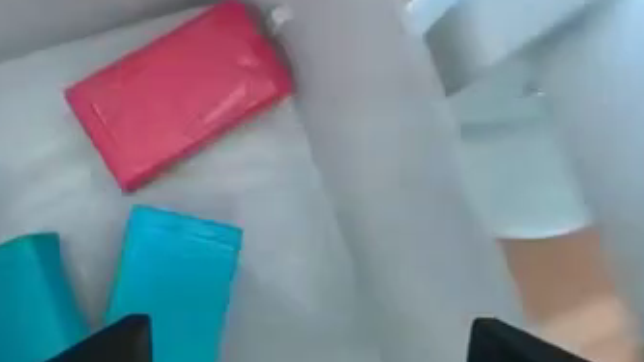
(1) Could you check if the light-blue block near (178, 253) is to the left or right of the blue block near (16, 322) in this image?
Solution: Right.
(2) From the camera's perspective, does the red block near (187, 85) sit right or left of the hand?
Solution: Left.
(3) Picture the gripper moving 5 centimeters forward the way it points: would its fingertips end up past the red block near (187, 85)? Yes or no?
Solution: No.
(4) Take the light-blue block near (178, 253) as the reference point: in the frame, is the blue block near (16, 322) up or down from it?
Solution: Down.
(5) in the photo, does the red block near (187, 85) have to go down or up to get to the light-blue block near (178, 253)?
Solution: Down.
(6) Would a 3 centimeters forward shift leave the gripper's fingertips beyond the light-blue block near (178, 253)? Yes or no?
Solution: No.
